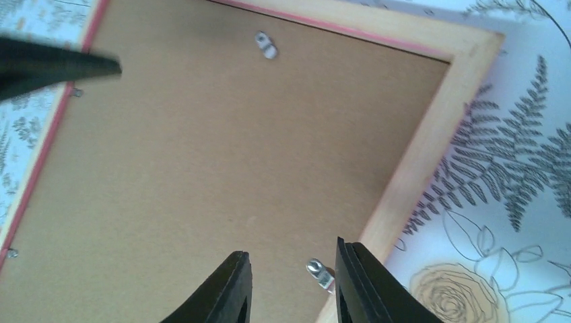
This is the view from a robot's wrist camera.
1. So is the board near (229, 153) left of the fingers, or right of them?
To center on the board near (229, 153), the arm must translate left.
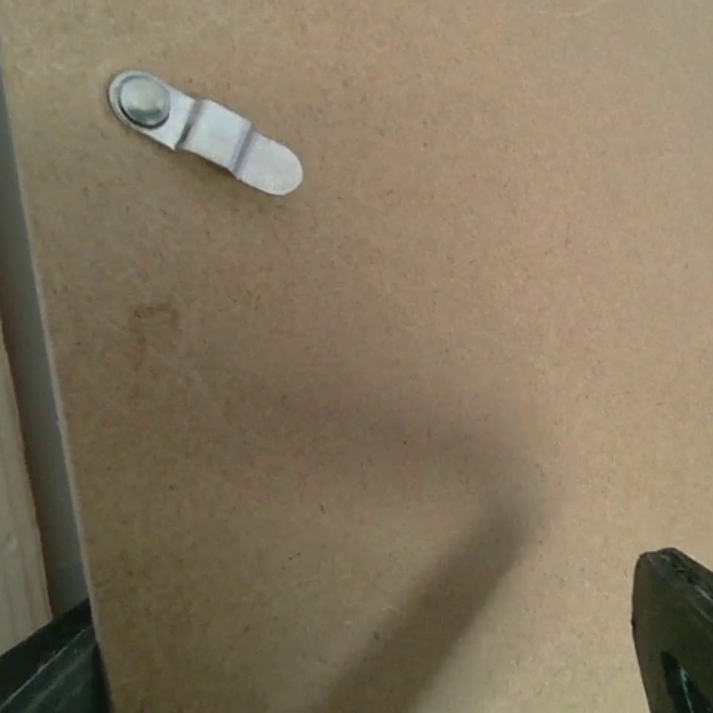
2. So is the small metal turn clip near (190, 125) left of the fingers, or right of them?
To center on the small metal turn clip near (190, 125), the arm must translate left.
